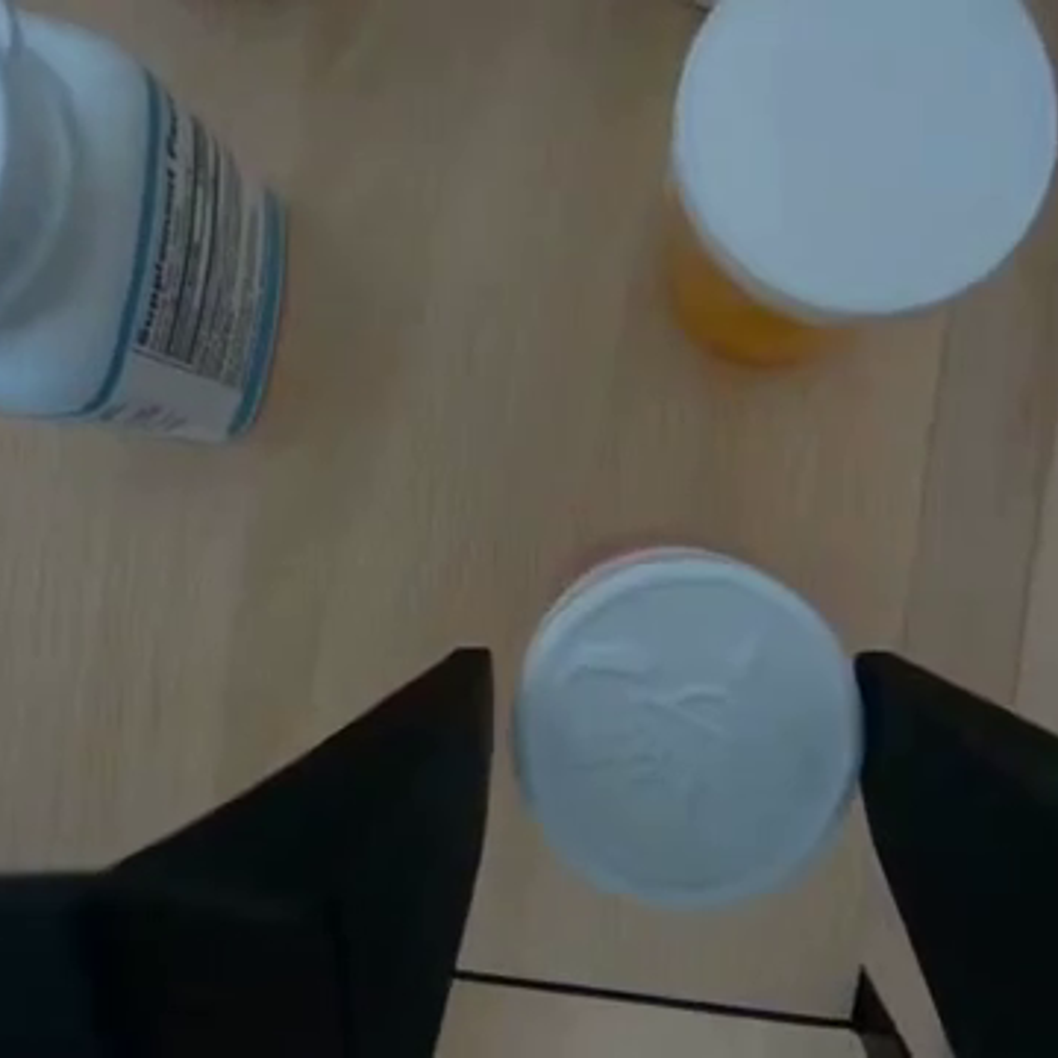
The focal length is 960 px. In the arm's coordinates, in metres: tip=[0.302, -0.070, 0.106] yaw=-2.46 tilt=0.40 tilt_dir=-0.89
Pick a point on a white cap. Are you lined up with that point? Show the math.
White cap: pixel (868, 121)
Spot straight below the gripper: (685, 703)
Gap right in the picture ≈ 0.022 m
Gap up in the picture ≈ 0.066 m
Picture right, in the arm's axes = (cos(yaw), sin(yaw)) = (cos(-2.46), sin(-2.46)) = (-0.777, -0.630)
Picture up, in the arm's axes = (-sin(yaw), cos(yaw)) = (0.630, -0.777)
Move = gap right × picture right + gap up × picture up = 0.022 × (-0.777, -0.630) + 0.066 × (0.630, -0.777) = (0.024, -0.065) m
Goal = tip + move = (0.302, -0.070) + (0.024, -0.065) = (0.326, -0.135) m
Distance to move = √(0.024² + (-0.065)²) = 0.069 m
Lined up (within 0.02 m)? 0.069 ≥ 0.02, so no
